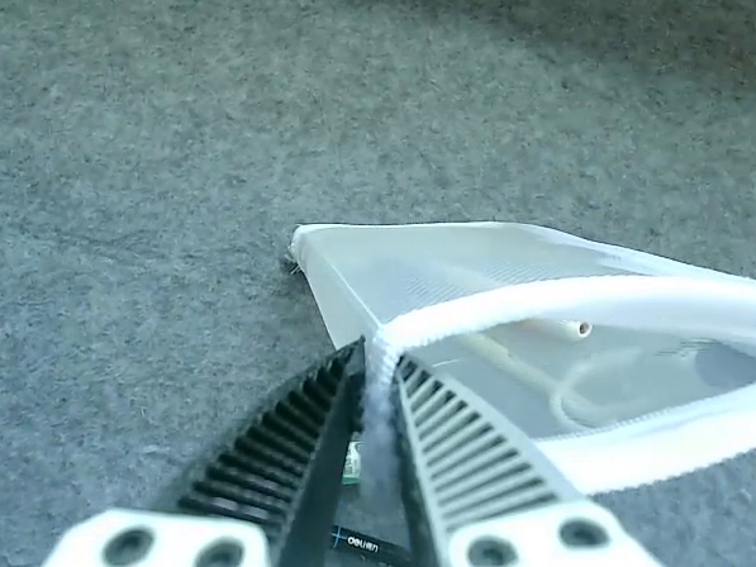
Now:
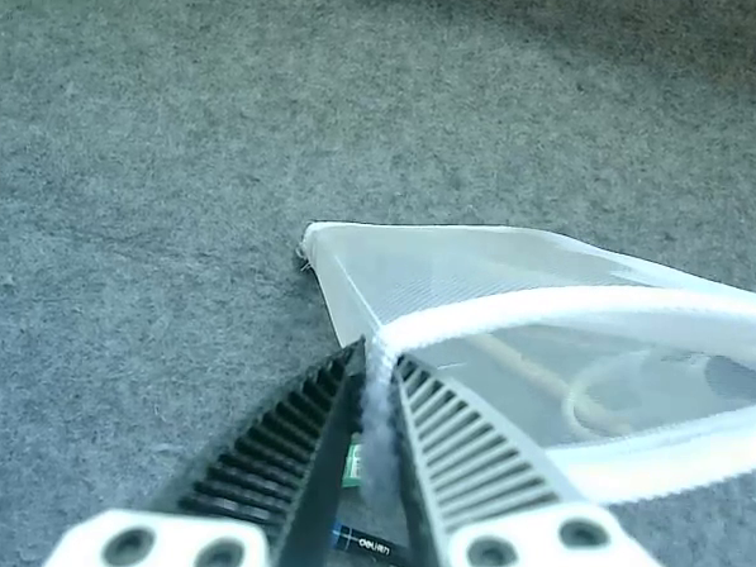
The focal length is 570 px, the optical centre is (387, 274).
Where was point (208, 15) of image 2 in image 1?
[192, 17]
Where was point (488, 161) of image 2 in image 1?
[474, 159]
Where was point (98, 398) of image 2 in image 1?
[84, 401]
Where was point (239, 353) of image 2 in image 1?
[227, 354]
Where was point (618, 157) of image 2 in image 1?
[603, 154]
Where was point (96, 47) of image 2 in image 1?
[80, 49]
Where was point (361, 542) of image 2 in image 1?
[350, 540]
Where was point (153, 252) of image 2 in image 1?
[140, 254]
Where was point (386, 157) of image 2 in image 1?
[373, 156]
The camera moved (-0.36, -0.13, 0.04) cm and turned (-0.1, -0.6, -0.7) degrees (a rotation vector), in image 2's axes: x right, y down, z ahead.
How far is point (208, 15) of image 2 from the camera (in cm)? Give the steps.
In image 1: (192, 17)
Lens distortion: small
Without the rotation = (192, 17) rotated by (0.1, 0.6, 0.7) degrees = (202, 14)
Shift in x = 202 - 208 = -6 px, too small to triangulate
Depth ≈ 34.5 cm
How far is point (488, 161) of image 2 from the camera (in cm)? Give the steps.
In image 1: (474, 159)
Lens distortion: small
Without the rotation = (474, 159) rotated by (0.1, 0.6, 0.7) degrees = (482, 159)
Shift in x = 482 - 488 = -6 px, too small to triangulate
Depth ≈ 33.9 cm
